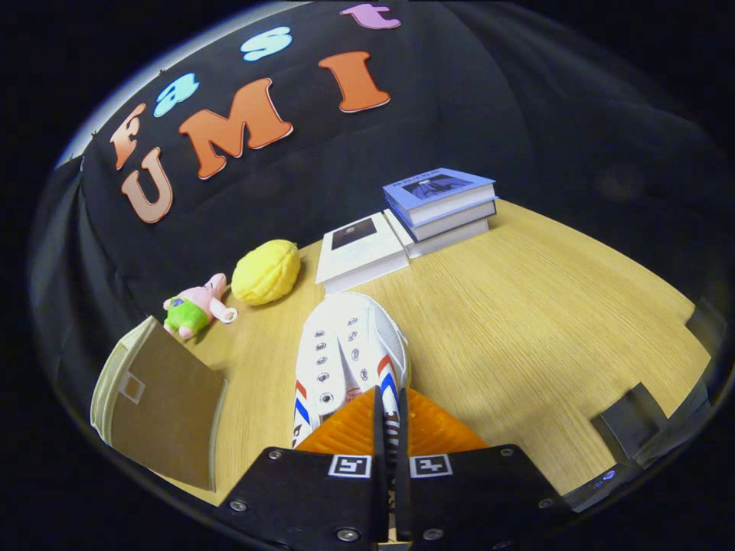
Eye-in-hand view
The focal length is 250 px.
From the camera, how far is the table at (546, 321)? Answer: Somewhere near 21.0 centimeters.
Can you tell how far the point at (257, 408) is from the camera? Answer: Close to 26.3 centimeters.
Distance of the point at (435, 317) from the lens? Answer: Close to 29.1 centimeters.
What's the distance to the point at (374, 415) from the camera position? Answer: Roughly 10.6 centimeters from the viewpoint.
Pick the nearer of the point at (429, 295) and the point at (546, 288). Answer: The point at (546, 288) is closest.
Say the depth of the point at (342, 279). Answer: Maybe 42.4 centimeters.
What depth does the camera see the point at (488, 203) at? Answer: Estimated at 36.2 centimeters.
